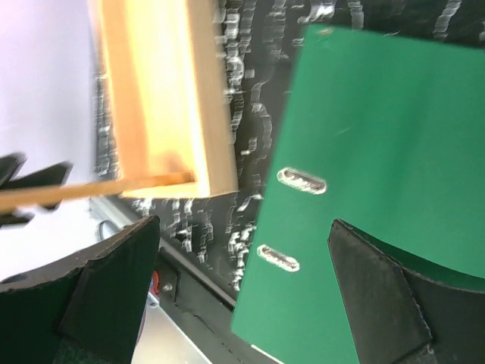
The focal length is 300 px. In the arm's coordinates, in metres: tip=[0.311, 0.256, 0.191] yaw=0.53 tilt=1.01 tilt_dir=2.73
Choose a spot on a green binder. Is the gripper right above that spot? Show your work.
Green binder: pixel (394, 129)
Where the gripper would land: (343, 196)
Offset right in the image ≈ 0.034 m
Offset up in the image ≈ 0.051 m
Image right, in the arm's axes = (cos(yaw), sin(yaw)) = (cos(0.53), sin(0.53)) = (0.863, 0.506)
Image up, in the arm's axes = (-sin(yaw), cos(yaw)) = (-0.506, 0.863)
Move = offset right × image right + offset up × image up = 0.034 × (0.863, 0.506) + 0.051 × (-0.506, 0.863) = (0.004, 0.061) m
Goal = tip + move = (0.311, 0.256) + (0.004, 0.061) = (0.315, 0.317) m
Length of the move = √(0.004² + 0.061²) = 0.061 m
Lined up (within 0.02 m)? 0.061 ≥ 0.02, so no
